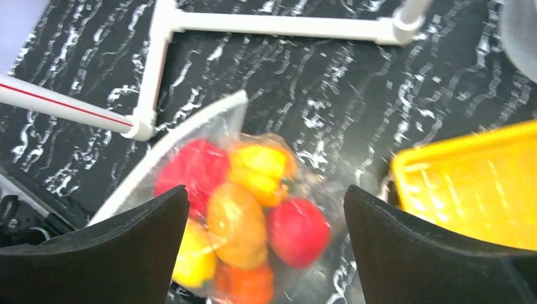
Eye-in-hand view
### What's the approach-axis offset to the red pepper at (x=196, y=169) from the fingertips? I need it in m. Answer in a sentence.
The forward offset of the red pepper at (x=196, y=169) from the gripper's fingertips along the gripper's axis is 0.101 m.

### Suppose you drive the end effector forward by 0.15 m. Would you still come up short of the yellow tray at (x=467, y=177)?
No.

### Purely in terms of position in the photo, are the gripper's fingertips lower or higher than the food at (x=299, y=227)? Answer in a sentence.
In the photo, the gripper's fingertips appear higher than the food at (x=299, y=227).

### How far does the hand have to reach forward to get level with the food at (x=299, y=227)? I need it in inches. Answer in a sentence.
The fingertips would draw level with the food at (x=299, y=227) after a forward move of 1.8 in.

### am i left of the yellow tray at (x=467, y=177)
Yes.

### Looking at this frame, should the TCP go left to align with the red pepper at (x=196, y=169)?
Yes.

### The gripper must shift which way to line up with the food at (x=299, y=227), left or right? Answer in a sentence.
To grasp the food at (x=299, y=227), the jaws have to slide right.

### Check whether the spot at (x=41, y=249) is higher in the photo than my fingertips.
No.

